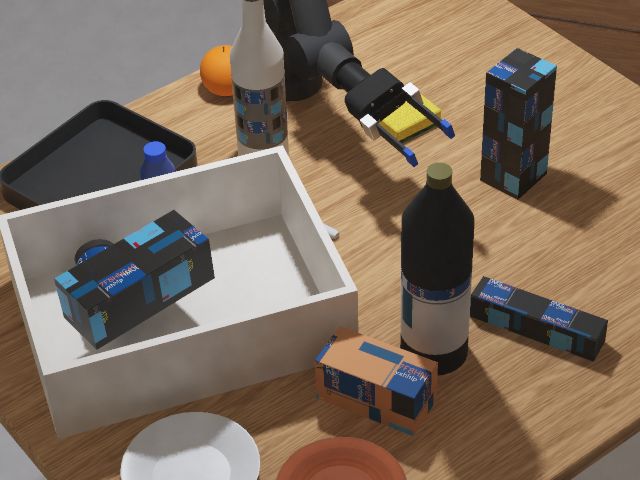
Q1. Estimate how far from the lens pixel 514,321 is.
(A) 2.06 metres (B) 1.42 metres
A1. (A) 2.06 metres

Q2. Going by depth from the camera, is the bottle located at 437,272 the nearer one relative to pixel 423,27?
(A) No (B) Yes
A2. (B) Yes

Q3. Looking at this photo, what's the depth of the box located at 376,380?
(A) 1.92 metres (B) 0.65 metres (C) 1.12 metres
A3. (A) 1.92 metres

